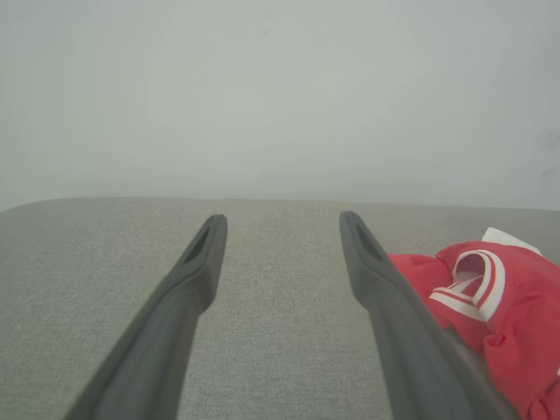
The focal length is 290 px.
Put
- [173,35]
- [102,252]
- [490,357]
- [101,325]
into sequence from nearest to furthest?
[490,357] < [101,325] < [102,252] < [173,35]

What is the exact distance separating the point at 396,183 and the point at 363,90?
0.776 feet

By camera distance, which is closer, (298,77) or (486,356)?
(486,356)

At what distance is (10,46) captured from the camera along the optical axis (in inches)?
19.78

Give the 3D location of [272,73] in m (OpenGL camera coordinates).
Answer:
(-0.016, 0.265, -0.542)

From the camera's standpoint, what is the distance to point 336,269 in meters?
0.32

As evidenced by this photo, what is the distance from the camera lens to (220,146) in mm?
607

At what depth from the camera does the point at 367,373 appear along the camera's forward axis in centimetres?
22.4

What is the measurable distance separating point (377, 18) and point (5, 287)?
2.184 feet

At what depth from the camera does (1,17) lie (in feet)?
1.57

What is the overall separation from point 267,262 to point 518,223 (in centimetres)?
43.9

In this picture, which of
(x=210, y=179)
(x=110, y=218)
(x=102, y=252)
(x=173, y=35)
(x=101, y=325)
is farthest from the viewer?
(x=210, y=179)

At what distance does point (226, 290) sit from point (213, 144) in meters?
0.39

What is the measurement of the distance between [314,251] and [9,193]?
71.8 centimetres

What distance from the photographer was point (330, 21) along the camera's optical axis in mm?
503

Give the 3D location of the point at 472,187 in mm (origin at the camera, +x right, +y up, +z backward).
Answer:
(487, 57, -684)

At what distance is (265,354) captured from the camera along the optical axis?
9.24 inches

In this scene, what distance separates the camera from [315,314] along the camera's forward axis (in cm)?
26.9

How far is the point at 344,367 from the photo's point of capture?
0.23m

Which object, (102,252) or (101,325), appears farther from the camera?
(102,252)

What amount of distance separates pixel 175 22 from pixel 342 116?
35.8 centimetres

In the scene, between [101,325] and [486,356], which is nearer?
[486,356]

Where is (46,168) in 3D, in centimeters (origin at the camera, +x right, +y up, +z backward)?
(-50.0, 9.0, -61.7)
